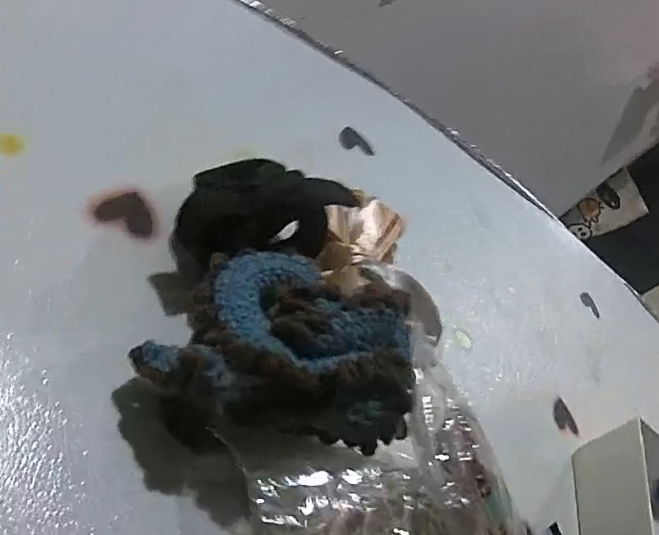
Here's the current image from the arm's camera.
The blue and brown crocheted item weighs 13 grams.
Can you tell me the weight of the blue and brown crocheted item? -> The blue and brown crocheted item weighs 13 grams.
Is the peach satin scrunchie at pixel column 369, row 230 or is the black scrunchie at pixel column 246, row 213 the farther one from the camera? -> The peach satin scrunchie is more distant.
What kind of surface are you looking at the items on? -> A white surface with dark hearts
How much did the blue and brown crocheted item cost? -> Can't tell from the photo
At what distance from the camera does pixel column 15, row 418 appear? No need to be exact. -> That's 170 millimetres.
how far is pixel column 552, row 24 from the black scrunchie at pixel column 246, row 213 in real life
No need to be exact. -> That's roughly 992 millimetres.
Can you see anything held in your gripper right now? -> No, nothing visible
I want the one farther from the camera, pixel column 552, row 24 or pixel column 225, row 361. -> Pixel column 552, row 24, I'd say.
